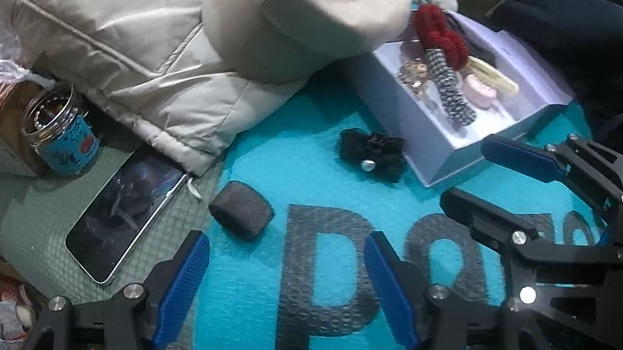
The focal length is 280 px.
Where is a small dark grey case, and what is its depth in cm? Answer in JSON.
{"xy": [240, 209], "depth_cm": 18.7}
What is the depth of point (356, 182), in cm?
24.8
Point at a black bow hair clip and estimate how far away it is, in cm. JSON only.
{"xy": [372, 148], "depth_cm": 24.3}
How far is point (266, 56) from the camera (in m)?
0.244
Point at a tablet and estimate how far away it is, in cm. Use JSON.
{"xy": [124, 214], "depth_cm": 22.4}
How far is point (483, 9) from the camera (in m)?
0.490
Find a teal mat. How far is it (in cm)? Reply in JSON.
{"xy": [254, 302], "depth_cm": 18.7}
